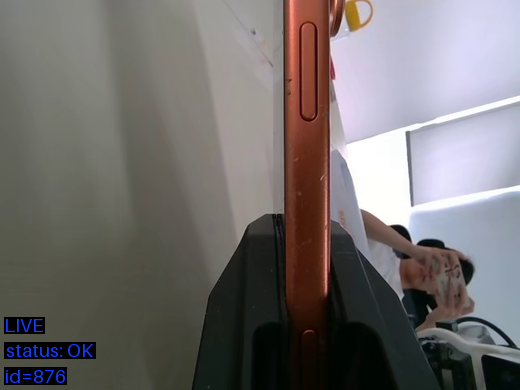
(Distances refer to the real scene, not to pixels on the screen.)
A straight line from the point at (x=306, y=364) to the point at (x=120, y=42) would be 11.6 centimetres long.
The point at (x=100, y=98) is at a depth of 9.8 centimetres.
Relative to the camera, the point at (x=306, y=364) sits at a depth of 6.2 centimetres.
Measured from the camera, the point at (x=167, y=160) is 12.1 centimetres away.
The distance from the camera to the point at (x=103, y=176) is 9.2 centimetres.
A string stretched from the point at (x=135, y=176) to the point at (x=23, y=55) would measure 4.2 centimetres.
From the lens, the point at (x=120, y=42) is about 11.2 centimetres away.
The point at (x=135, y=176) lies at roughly 10.4 centimetres from the camera.
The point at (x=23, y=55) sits 7.7 centimetres from the camera.
